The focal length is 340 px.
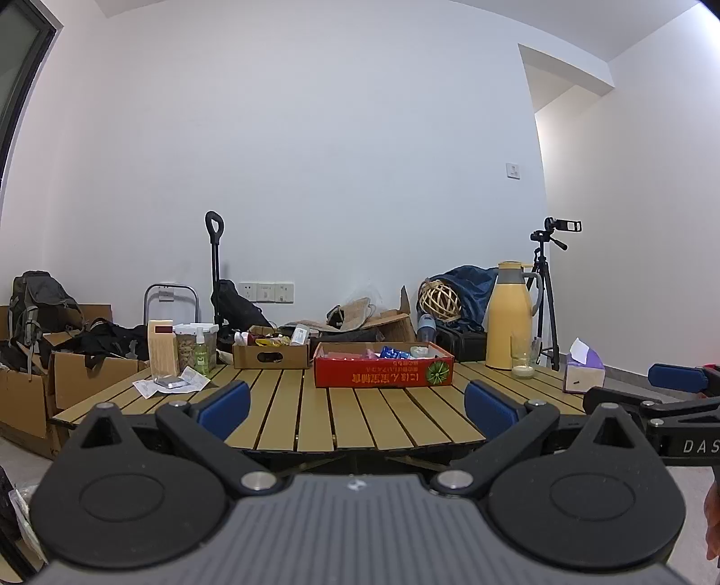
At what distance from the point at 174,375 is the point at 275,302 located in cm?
78.5

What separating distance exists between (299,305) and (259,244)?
337 millimetres

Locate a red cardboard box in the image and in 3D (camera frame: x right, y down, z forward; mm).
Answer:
(383, 372), at (54, 160, 743)

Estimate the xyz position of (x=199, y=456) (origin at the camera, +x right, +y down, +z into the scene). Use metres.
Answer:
(-0.037, 0.036, 0.066)

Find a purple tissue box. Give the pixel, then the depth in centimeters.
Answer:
[584,375], 60.5 centimeters

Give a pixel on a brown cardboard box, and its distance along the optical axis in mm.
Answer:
(271, 353), 903 mm

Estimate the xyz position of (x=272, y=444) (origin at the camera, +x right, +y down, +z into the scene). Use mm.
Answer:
(-127, 211, 453)

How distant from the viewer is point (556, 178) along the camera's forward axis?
2.649m

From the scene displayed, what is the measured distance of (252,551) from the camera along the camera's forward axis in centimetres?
4.0

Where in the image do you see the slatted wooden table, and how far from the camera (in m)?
(360, 414), 0.578 m

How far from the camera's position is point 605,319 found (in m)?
2.120

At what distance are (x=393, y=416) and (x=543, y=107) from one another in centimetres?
361.6

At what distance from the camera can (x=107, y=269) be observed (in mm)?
1359

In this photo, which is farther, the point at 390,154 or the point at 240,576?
the point at 390,154

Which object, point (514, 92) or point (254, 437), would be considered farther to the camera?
point (514, 92)

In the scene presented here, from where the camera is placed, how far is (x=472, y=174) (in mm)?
1592

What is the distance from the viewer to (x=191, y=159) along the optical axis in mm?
1405

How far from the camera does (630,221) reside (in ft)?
6.076

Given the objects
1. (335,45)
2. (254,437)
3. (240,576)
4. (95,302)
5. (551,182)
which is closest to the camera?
(240,576)

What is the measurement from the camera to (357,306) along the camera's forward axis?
1284mm

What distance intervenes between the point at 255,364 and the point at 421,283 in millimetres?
886

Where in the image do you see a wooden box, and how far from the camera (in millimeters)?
(162, 351), 742 millimeters

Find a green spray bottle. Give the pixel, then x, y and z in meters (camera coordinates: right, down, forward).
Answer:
[201, 353], at (-0.404, 0.135, 0.794)
